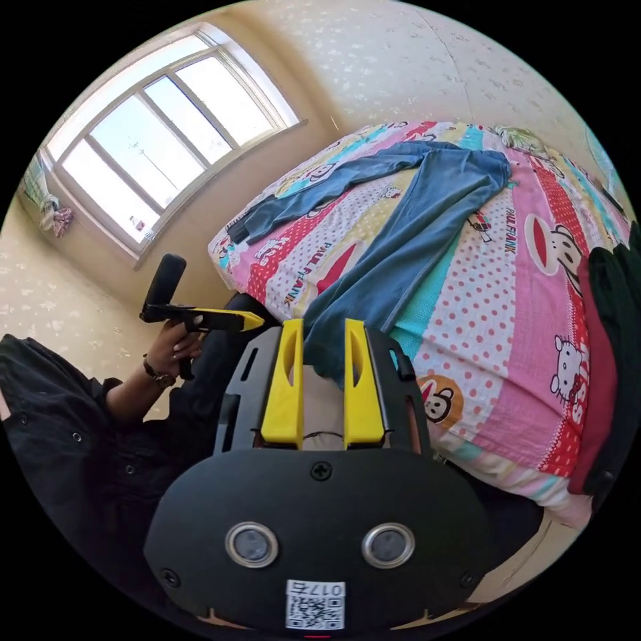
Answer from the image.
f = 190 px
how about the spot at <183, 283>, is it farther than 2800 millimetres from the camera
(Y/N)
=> N
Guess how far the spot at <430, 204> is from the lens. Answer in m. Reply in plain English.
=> In camera coordinates, the spot at <430, 204> has a depth of 0.302 metres.
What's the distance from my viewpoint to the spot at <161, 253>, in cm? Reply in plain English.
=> From where the picture was taken, the spot at <161, 253> is about 96.5 centimetres away.
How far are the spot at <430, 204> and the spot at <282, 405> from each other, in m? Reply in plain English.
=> The Euclidean distance from the spot at <430, 204> to the spot at <282, 405> measures 0.441 metres.
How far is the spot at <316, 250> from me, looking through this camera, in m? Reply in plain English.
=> The spot at <316, 250> appears at a camera distance of 0.372 metres.
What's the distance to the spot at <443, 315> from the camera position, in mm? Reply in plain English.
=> The depth of the spot at <443, 315> is 207 millimetres.
